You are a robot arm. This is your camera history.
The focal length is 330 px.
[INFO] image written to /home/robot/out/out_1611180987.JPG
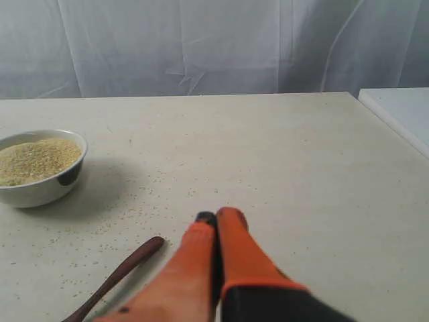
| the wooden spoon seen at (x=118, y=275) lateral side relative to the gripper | left |
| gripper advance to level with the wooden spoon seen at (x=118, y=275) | 14.2cm |
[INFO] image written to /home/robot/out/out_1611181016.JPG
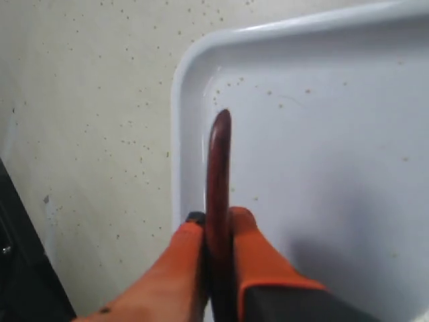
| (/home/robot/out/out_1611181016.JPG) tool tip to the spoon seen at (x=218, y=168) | 4.4cm |
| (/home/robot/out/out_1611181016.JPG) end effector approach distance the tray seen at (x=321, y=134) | 3.9cm |
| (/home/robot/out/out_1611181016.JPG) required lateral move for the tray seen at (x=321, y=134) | right |
